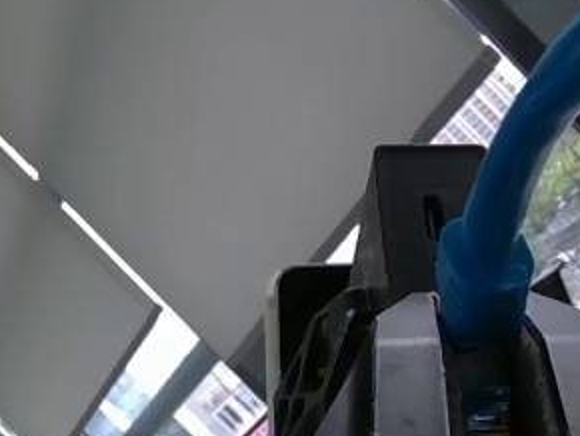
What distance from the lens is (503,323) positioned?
81mm

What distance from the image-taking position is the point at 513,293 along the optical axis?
79 millimetres

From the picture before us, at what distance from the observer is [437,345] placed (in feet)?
0.254

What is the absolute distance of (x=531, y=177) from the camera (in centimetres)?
6.8

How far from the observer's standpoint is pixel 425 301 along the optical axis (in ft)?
0.291

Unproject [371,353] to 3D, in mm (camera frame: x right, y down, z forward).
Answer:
(8, 14, 79)

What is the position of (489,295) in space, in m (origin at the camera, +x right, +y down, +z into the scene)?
(0.020, 0.008, 0.079)

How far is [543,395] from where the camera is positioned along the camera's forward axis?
0.071 metres

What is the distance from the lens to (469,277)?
0.261 feet

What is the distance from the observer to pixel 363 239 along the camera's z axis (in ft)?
0.478

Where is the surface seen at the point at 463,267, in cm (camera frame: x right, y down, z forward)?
(1.8, 0.5, 8.0)

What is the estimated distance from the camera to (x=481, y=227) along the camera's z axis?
0.246 ft
